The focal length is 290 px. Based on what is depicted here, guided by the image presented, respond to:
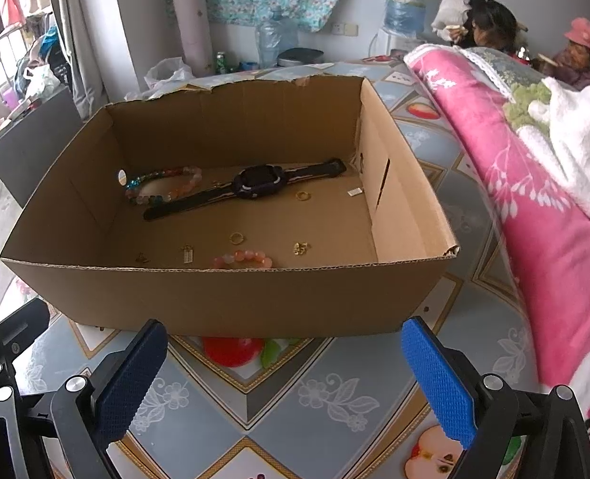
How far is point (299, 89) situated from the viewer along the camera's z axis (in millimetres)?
267

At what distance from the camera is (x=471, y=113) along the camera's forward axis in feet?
1.28

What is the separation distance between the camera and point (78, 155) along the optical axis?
0.734 feet

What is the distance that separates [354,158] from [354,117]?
5.4 cm

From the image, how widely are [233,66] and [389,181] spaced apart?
1942mm

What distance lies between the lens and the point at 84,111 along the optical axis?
1333 millimetres

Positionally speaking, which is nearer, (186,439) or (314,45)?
(186,439)

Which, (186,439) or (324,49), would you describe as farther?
(324,49)

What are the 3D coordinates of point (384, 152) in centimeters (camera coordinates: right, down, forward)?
(7.3, -7.0, 22.3)

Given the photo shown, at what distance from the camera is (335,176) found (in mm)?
322

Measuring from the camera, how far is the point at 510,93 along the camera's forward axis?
43.5 centimetres

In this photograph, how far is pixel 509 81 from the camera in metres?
0.44

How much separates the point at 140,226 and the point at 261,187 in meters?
0.14

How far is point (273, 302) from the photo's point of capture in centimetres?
15.6

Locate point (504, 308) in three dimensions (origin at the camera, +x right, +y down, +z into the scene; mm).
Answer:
(189, 61, 209)

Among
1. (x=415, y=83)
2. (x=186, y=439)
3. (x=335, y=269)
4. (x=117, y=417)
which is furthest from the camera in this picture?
(x=415, y=83)

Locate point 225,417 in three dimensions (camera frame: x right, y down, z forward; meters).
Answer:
(-0.049, 0.127, 0.176)

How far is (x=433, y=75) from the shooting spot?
52.0cm

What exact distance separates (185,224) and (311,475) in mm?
254

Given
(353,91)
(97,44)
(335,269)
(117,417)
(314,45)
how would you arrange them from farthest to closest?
(314,45) > (97,44) > (353,91) > (335,269) > (117,417)

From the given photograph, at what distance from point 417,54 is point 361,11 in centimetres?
122.1

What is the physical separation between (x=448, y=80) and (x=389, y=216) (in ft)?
1.52
